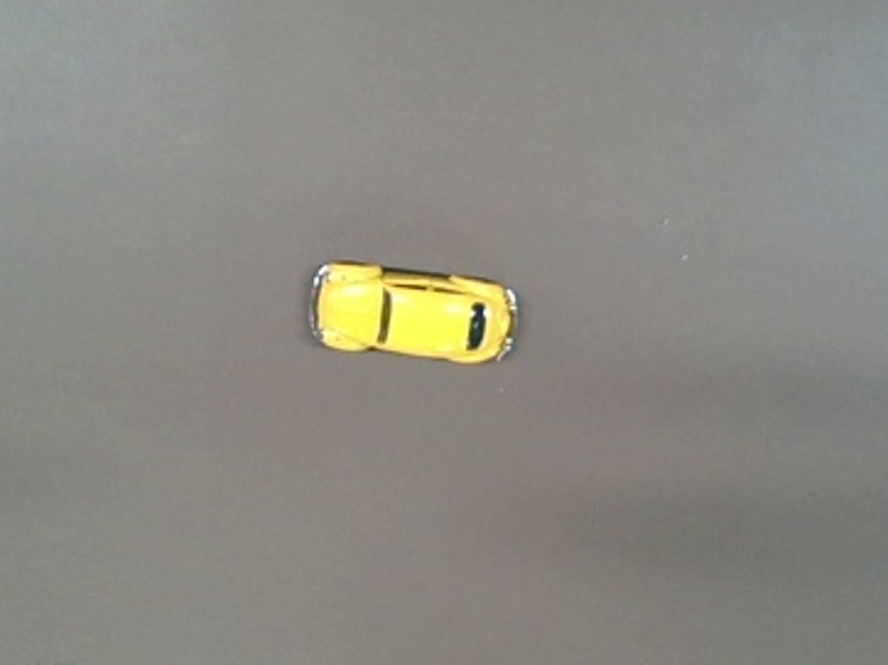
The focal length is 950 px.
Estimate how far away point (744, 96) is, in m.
0.522
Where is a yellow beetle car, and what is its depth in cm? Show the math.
Pixel: (369, 307)
Edges: (310, 302), (515, 323)
Span in the image = √((515 - 310)² + (323 - 302)²) = 206 px
True span ≈ 11.3 cm
Depth = focal length · true span / span in the image = 950 · 11.3 / 206 = 52.1 cm
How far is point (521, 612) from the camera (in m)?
0.577
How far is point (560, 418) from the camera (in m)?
0.554
